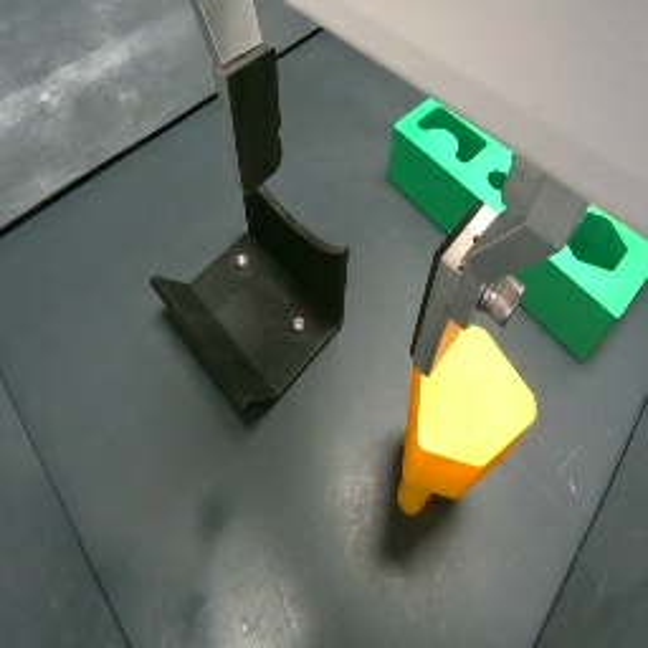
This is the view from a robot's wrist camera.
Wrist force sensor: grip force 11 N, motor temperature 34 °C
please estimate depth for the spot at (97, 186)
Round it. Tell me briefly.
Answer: Somewhere near 0.42 meters.
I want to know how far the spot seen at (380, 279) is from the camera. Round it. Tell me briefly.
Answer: Roughly 0.37 meters from the viewpoint.
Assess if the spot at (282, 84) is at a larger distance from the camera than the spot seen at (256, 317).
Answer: yes
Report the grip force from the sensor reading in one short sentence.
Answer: The grip force is 11 N.
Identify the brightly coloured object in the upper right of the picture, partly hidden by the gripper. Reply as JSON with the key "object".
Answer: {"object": "green block with shaped holes"}
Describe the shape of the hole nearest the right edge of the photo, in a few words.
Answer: Roughly a hexagon
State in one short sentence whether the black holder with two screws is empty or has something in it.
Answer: The black holder is empty.
